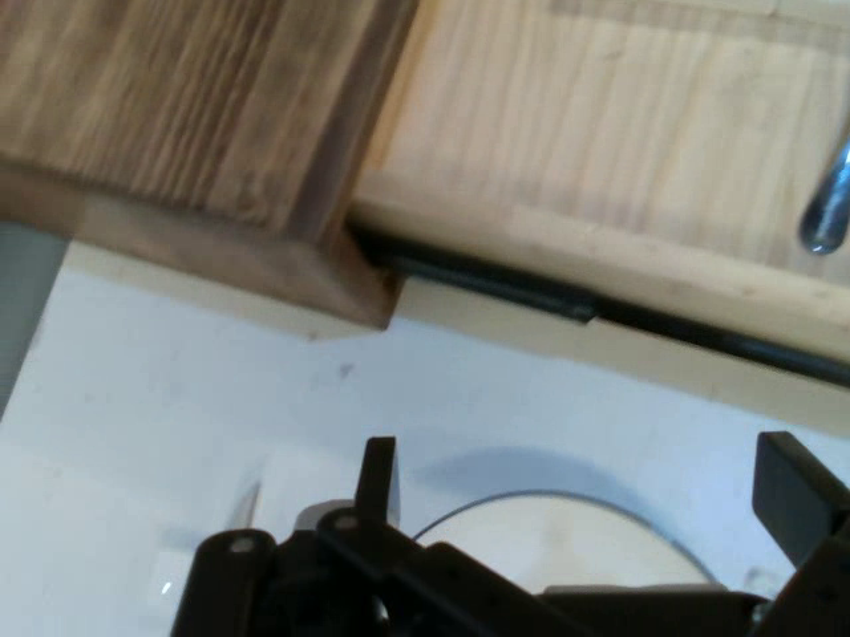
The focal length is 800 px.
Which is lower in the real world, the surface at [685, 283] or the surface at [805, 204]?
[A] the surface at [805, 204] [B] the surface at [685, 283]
A
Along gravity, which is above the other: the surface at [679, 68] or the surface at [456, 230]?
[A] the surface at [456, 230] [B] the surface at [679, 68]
A
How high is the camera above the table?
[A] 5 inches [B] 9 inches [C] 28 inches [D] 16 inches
D
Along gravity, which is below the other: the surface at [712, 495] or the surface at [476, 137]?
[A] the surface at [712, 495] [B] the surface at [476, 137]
A
